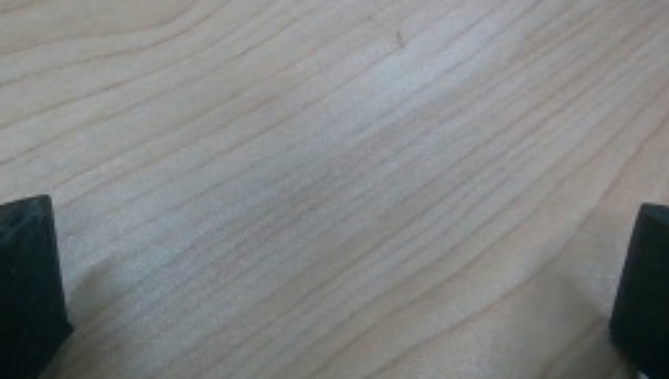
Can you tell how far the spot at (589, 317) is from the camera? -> 10.0 cm, roughly.
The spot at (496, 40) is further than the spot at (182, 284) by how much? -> Roughly 2.9 cm.
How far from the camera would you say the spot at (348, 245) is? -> The camera is 10.2 cm from the spot at (348, 245).
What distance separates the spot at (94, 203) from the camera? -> It's roughly 10.1 cm from the lens.
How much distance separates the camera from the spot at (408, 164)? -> 11.0 cm.
